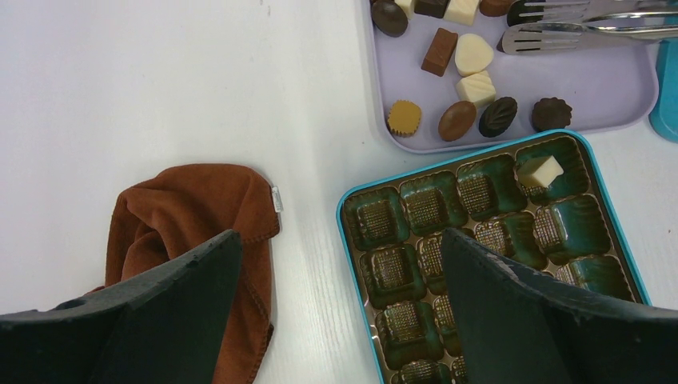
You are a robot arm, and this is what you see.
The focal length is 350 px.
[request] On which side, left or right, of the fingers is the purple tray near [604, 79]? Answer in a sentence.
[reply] With respect to the fingers, the purple tray is located on the right.
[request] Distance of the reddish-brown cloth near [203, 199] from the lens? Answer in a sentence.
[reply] The depth at the reddish-brown cloth near [203, 199] is 32 cm.
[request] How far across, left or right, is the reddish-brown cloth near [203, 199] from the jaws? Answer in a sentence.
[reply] With respect to the gripper tips, the lateral displacement of the reddish-brown cloth near [203, 199] is 13 cm left.
